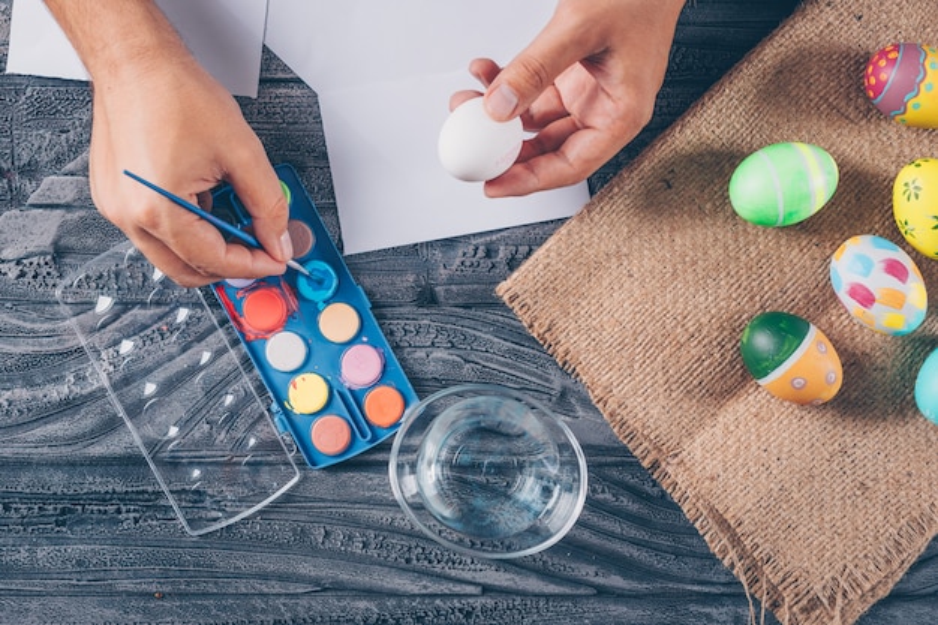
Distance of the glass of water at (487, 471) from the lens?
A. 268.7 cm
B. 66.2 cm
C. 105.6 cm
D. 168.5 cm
B

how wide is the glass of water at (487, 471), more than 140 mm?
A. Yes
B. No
B

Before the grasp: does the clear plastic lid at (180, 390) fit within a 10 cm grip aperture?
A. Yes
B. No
A

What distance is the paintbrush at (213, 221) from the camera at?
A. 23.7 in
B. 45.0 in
A

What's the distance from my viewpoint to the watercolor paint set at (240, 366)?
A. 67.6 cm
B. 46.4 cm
A

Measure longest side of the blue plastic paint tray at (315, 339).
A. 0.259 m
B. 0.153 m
B

